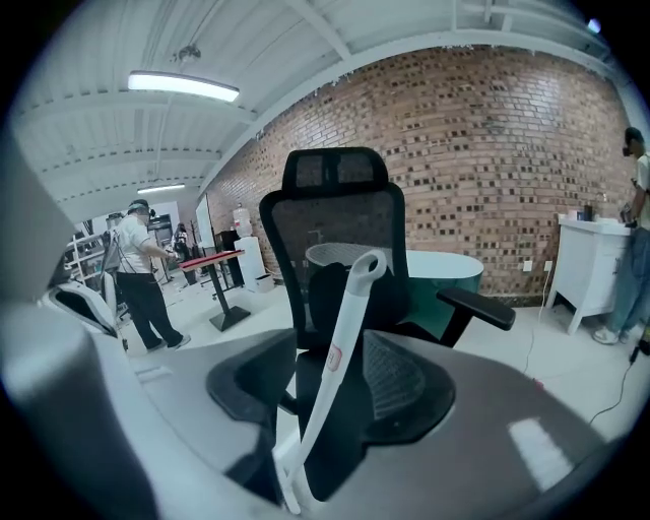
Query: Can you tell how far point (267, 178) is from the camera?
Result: 1.89 metres.
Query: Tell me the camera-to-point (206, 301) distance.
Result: Maybe 1.99 metres.
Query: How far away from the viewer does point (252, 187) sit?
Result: The camera is 2.12 metres from point (252, 187).
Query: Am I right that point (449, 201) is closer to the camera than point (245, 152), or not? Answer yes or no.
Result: Yes.
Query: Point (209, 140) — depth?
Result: Roughly 2.00 metres.
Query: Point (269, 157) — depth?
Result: Looks like 1.78 metres.
